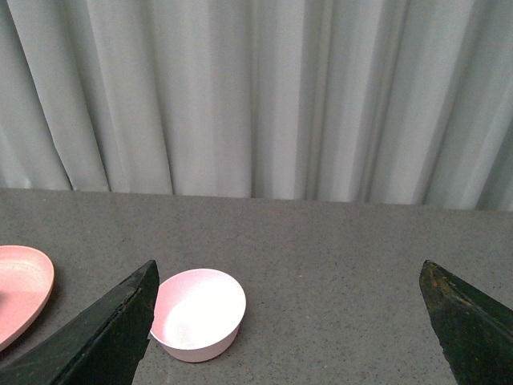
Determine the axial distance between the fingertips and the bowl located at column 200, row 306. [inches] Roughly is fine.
9 in.
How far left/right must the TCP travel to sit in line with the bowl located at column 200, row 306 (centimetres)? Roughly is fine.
9 cm to the left.
